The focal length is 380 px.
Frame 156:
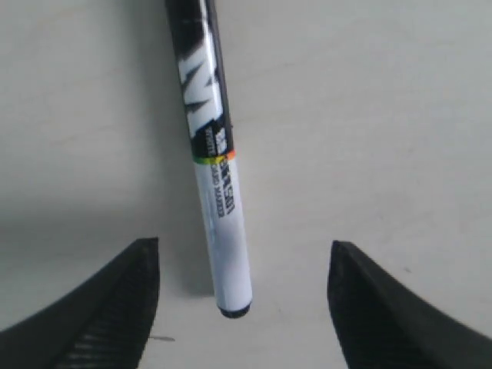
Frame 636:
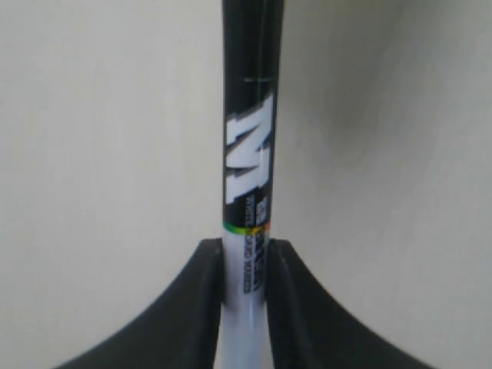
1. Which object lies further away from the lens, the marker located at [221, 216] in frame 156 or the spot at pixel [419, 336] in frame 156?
marker located at [221, 216] in frame 156
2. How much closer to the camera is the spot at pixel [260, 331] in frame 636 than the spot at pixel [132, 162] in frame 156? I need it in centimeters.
2.6
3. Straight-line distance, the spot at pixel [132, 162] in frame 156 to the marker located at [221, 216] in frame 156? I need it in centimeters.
3.8
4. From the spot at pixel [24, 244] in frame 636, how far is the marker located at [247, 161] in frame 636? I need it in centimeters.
19.8
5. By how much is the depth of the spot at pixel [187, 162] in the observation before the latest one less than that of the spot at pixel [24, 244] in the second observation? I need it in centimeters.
9.0
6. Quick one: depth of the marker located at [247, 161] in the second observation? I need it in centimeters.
9.2
